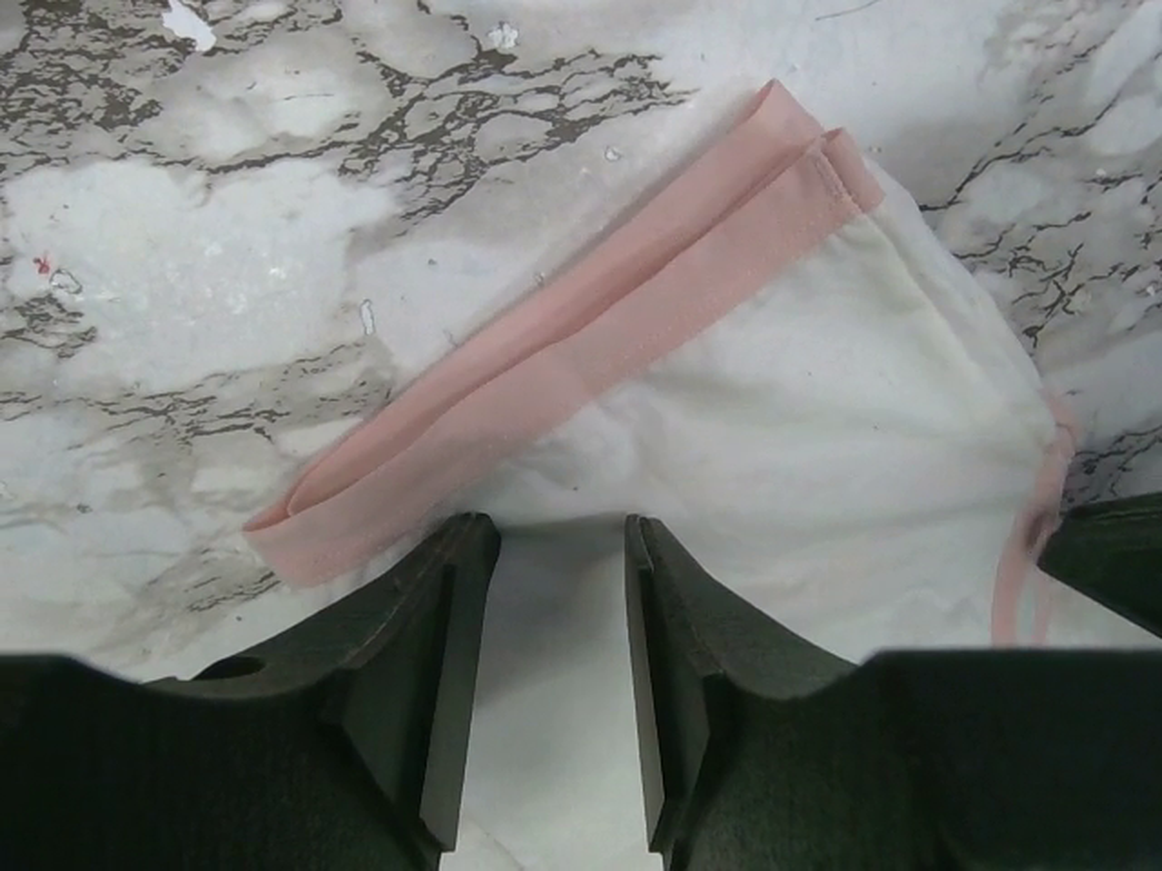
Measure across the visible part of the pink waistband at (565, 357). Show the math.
Physical size ≈ 14.9 cm
Opposite edges: (293, 582), (840, 130)
Apparent size = √((840 - 293)² + (582 - 130)²) = 710 px
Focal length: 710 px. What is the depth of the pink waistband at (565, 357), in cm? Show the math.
Depth = focal length × physical size / apparent size = 710 × 14.9 / 710 = 14.9 cm
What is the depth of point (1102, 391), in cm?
18.6
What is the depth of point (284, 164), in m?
0.13
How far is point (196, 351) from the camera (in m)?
0.13
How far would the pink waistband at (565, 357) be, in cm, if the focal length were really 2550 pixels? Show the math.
Depth = focal length × physical size / apparent size = 2550 × 14.9 / 710 = 53.5 cm
